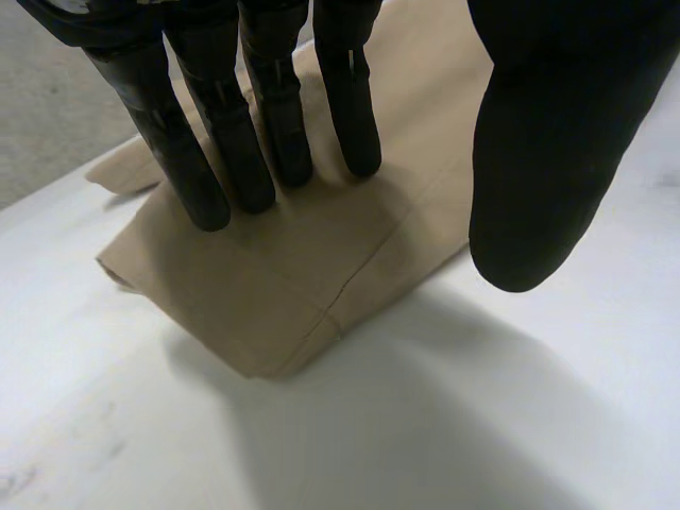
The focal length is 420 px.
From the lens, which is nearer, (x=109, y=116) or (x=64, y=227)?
(x=64, y=227)

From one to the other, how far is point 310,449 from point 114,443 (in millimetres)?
82

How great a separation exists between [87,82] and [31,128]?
0.326ft

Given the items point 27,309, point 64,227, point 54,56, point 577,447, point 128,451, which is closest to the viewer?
point 577,447

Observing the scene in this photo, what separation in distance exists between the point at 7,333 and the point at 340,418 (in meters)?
0.240

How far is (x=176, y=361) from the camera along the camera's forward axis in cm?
18.1

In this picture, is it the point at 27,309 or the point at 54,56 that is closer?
the point at 27,309

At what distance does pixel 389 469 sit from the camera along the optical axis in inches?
4.75

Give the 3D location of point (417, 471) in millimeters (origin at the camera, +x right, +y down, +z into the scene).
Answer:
(22, 61, 118)

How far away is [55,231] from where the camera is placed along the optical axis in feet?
1.259

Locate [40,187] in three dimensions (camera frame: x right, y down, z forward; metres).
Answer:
(-0.438, -0.104, 0.603)

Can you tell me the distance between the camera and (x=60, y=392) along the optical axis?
0.193 m

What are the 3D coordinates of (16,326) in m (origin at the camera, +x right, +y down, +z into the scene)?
(-0.204, 0.043, 0.260)

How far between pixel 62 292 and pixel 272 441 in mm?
215

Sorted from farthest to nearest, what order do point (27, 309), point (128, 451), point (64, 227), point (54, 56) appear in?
1. point (54, 56)
2. point (64, 227)
3. point (27, 309)
4. point (128, 451)

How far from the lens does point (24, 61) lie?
21.50 inches

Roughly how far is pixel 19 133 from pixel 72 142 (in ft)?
0.202

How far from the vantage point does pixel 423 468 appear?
118 millimetres

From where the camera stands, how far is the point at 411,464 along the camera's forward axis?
0.120m

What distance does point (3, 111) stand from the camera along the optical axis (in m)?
0.552

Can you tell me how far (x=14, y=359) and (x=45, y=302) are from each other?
0.169 ft

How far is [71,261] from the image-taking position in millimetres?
312

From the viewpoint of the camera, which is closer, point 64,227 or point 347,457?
point 347,457
